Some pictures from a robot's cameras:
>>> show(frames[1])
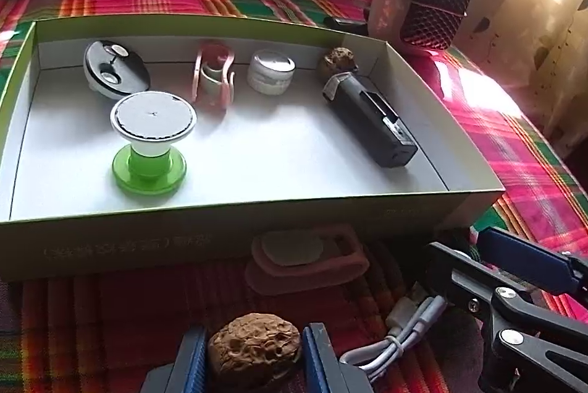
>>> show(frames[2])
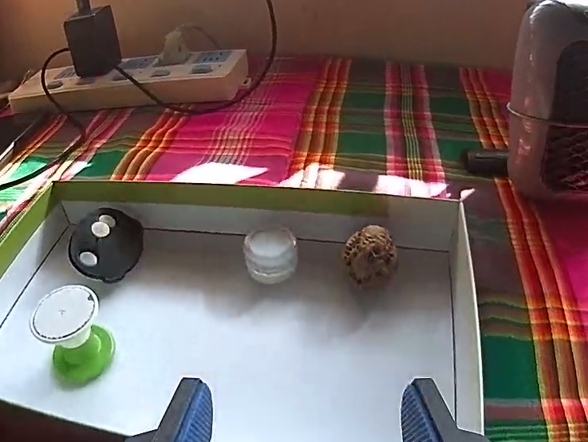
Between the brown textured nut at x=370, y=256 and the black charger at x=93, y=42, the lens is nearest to the brown textured nut.
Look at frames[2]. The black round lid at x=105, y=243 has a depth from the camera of 251 mm.
